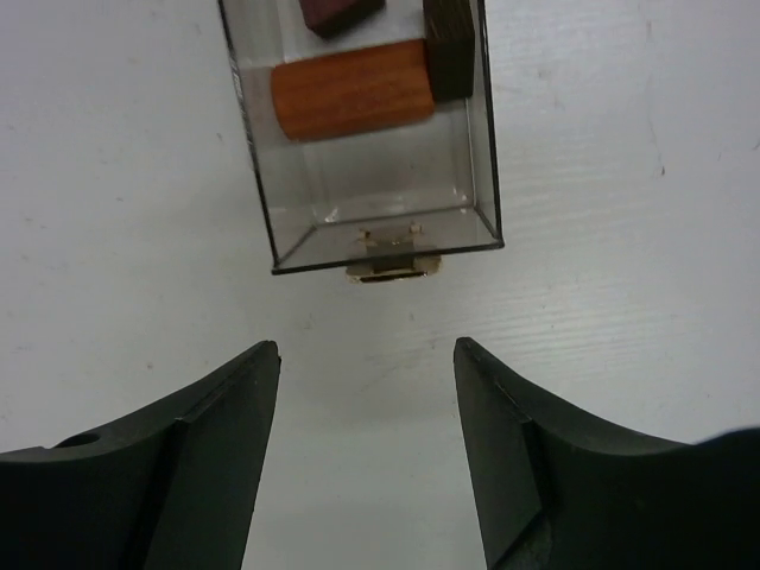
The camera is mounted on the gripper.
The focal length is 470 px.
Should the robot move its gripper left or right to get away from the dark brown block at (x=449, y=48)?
Left

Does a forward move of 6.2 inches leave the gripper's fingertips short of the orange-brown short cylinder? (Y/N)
N

